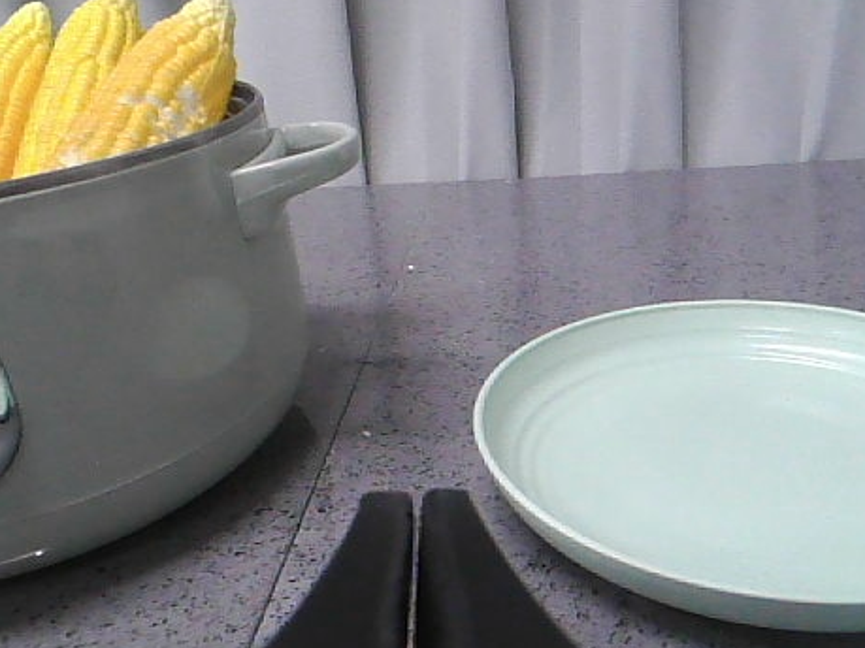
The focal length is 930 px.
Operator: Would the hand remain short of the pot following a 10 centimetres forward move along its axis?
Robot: Yes
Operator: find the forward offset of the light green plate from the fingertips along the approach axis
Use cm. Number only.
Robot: 18.9
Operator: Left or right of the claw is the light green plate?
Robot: right
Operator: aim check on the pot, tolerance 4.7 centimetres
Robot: No
